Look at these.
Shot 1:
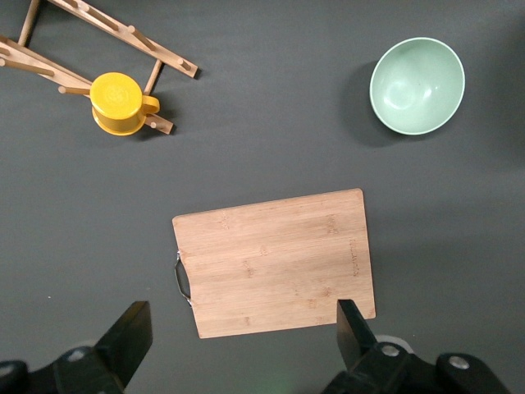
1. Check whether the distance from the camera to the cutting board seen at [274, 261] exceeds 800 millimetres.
No
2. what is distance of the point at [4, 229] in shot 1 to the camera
Looks like 587 millimetres.
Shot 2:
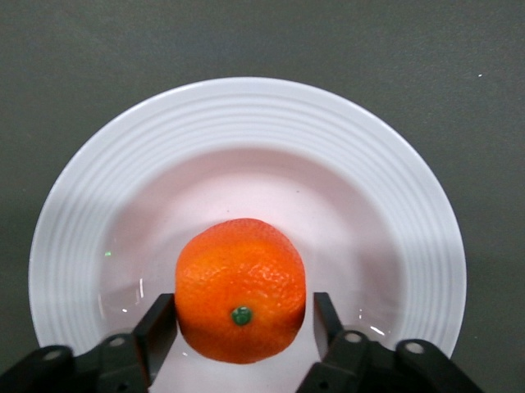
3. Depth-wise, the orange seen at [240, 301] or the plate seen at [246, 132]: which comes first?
That's the orange.
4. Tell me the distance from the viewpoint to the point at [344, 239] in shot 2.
Its depth is about 173 millimetres.
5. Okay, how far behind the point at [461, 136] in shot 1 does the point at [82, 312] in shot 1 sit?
That's about 98 millimetres.
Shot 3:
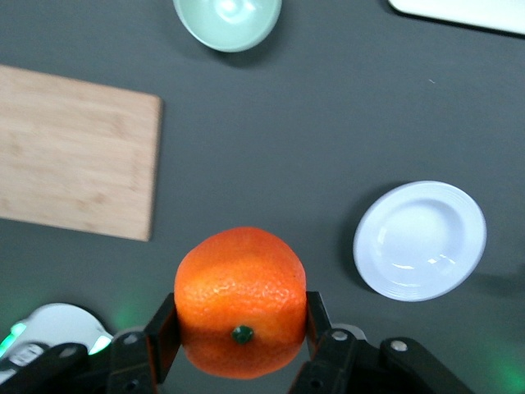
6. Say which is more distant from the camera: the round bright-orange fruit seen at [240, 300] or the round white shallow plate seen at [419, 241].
It would be the round white shallow plate.
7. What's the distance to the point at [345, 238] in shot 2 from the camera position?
Around 173 millimetres.
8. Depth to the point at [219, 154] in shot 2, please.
Roughly 155 millimetres.
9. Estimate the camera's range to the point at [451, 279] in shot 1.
561 millimetres from the camera.
